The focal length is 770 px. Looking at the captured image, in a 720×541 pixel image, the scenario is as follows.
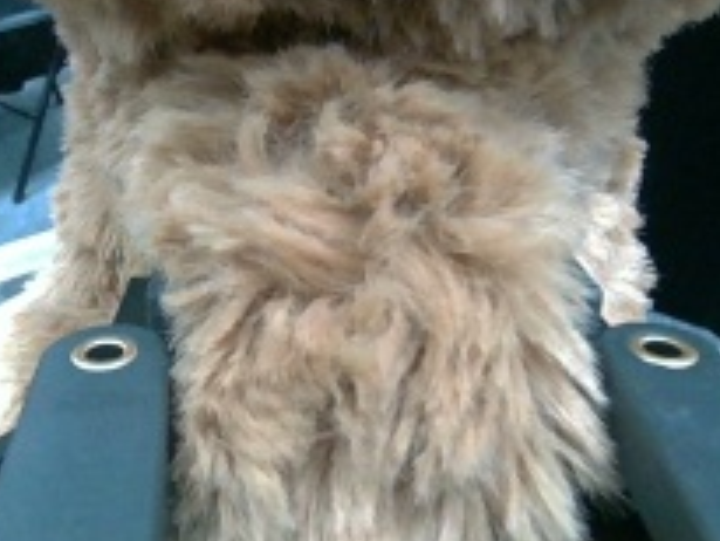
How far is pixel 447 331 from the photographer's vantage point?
73 millimetres

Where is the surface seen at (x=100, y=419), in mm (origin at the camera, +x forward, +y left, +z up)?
(65, 23, -13)

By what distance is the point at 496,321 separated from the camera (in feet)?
0.244

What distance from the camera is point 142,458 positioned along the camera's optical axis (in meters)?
0.061

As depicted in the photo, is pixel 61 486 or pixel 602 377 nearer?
pixel 61 486

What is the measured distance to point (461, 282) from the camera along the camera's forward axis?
75mm

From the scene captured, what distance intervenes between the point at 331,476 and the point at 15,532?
1.09 inches

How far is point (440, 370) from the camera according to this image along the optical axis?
72 mm

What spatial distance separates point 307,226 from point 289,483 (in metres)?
0.025

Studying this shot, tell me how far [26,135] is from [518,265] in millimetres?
2334

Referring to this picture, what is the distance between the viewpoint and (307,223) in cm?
7.6

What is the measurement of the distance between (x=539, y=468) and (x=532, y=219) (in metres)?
0.024

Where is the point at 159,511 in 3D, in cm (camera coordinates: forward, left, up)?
(5.6, 1.5, -1.8)

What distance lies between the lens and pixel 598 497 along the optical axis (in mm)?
74

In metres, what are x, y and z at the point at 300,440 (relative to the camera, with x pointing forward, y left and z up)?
(0.070, 0.006, -0.016)

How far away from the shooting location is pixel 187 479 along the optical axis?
6.9cm

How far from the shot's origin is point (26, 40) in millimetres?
2223
